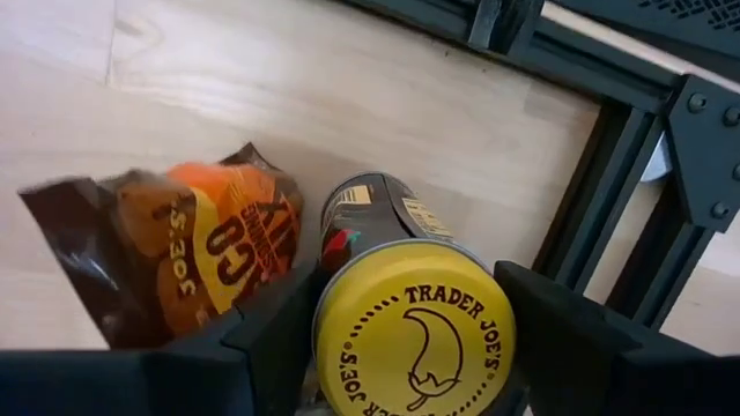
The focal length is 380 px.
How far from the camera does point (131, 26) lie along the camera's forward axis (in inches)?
6.00

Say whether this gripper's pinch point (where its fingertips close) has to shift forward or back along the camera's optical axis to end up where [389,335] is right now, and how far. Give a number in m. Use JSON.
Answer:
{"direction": "back", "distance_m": 0.030}

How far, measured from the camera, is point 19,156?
16.2 cm

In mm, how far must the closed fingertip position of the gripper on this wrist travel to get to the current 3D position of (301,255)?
90

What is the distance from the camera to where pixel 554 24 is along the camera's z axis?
0.493 ft

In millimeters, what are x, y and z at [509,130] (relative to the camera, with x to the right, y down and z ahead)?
(67, -38, 181)

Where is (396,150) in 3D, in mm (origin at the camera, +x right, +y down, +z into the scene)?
(12, -28, 178)

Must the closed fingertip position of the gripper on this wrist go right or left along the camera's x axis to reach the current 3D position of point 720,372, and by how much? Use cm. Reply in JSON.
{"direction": "right", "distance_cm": 3.1}

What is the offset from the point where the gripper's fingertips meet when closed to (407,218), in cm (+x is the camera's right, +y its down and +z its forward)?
(0.0, -1.5, 0.1)

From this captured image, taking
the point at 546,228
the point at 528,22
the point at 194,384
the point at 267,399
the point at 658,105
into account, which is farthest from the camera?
the point at 546,228

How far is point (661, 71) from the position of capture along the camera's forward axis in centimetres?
16.2

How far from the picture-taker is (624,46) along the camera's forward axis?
0.169 m

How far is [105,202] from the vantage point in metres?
0.064

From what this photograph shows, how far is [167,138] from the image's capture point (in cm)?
16.6

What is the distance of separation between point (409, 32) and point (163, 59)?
0.106m

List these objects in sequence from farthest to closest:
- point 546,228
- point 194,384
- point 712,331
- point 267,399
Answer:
point 712,331 → point 546,228 → point 267,399 → point 194,384

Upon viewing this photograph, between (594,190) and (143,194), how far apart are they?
0.186m

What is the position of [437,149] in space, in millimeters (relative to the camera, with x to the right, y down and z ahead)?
(32, -28, 180)

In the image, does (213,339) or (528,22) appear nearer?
(213,339)

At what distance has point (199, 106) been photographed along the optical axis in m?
0.164

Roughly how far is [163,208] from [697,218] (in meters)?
0.226

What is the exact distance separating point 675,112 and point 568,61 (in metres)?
0.056

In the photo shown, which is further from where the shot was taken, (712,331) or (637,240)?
(712,331)

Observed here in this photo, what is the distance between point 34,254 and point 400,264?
0.191 m

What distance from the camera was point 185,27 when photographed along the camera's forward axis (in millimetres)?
155

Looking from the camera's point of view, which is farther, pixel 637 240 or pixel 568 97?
pixel 637 240

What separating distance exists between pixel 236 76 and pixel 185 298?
113 mm
